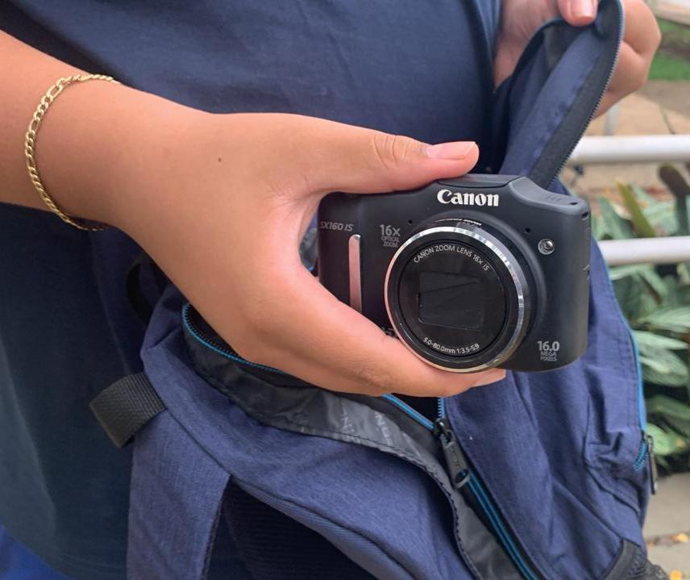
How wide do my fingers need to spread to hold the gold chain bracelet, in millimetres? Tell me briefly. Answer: Around 53 mm across.
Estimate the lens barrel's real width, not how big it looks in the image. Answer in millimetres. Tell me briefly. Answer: That'd be about 62 mm.
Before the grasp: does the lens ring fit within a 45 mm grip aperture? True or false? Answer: false
